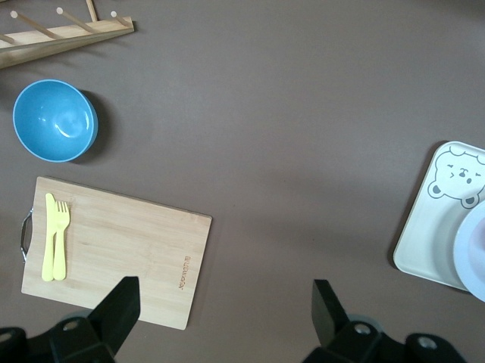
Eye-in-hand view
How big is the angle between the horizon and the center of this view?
83°
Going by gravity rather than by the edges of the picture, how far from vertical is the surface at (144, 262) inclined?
89°
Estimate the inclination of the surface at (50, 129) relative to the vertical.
64°
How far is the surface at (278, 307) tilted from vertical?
90°
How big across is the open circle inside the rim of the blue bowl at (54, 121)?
0.12 m
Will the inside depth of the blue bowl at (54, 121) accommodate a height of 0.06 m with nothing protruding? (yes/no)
no
